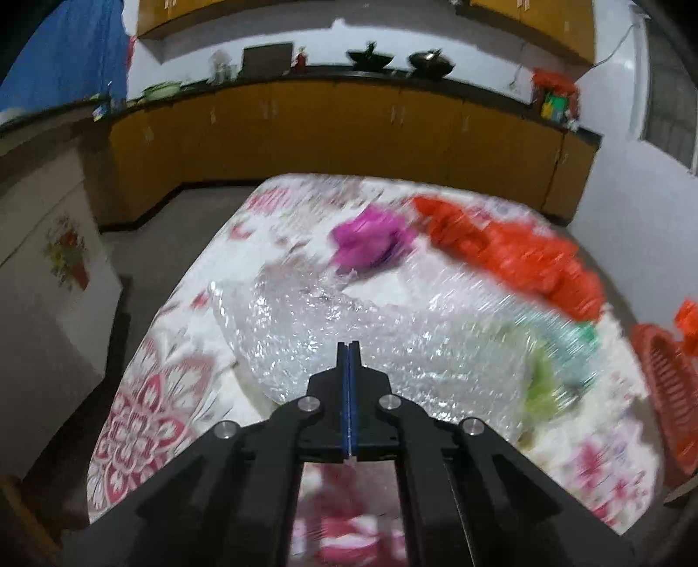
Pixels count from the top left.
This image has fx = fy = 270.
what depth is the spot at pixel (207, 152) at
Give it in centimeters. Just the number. 148.8
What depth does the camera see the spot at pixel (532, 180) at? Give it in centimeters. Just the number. 143.2
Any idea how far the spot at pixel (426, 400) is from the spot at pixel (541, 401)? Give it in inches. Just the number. 3.4
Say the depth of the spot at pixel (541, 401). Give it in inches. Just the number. 5.4
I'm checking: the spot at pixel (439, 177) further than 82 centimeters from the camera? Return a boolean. true
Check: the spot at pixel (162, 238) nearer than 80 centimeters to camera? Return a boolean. false
